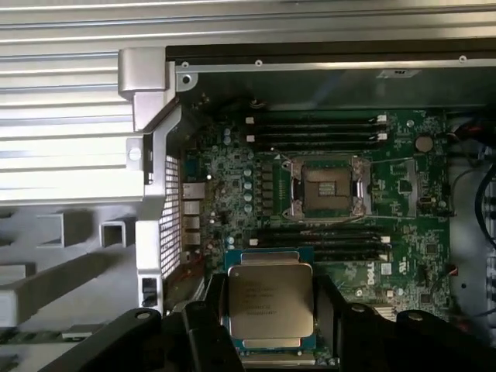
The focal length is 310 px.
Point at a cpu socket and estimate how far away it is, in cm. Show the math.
Position in the image: (328, 185)
Edges: (290, 189), (366, 188)
Size in the image = sqrt((366 - 290)^2 + (189 - 188)^2) = 76 px
Physical size: about 8.7 cm
Depth = focal length * physical size / size in the image = 310 * 8.7 / 76 = 35.5 cm
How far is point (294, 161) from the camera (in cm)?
35.3
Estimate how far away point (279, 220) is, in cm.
35.7
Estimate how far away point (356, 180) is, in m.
0.350
